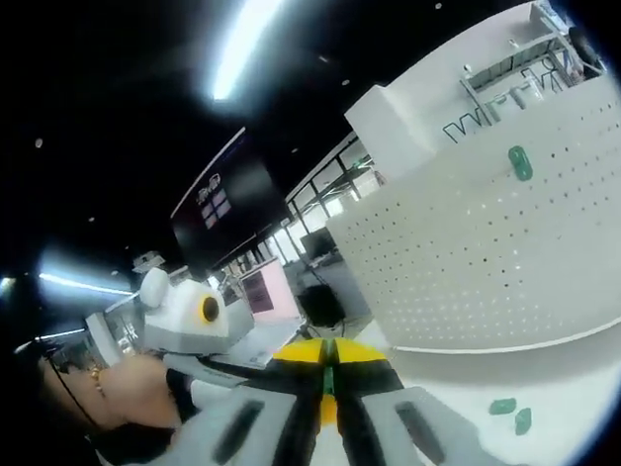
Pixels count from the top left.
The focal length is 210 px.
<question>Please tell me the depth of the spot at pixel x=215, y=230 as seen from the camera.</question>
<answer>Approx. 28.0in</answer>
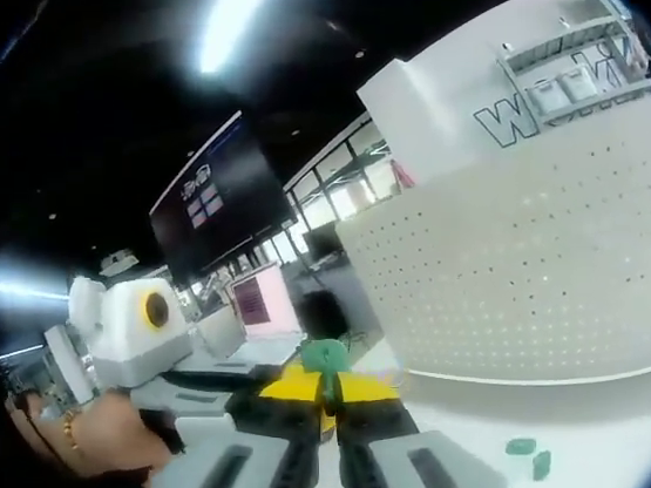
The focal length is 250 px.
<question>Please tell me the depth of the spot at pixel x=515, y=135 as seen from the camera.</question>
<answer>Approx. 69.5in</answer>
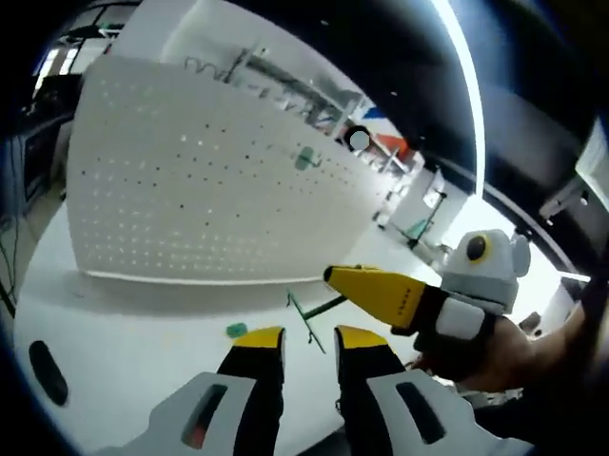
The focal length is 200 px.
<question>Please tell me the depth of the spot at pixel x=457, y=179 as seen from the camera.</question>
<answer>Approx. 166.3in</answer>
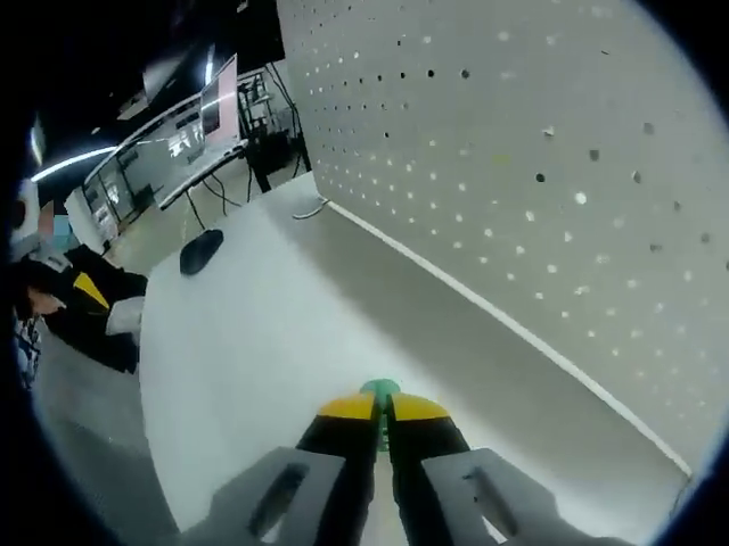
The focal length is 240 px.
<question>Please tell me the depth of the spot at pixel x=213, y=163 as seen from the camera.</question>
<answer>Approx. 16.1in</answer>
